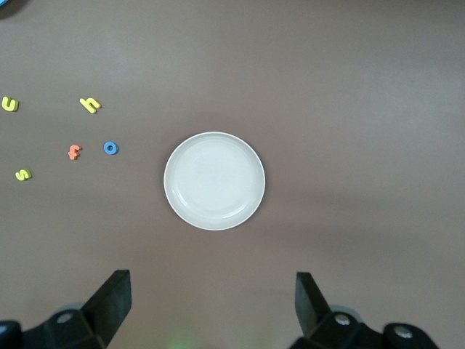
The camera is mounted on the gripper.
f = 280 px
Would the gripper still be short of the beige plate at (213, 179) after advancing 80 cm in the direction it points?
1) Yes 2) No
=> 2
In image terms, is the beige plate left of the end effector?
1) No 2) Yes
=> 2
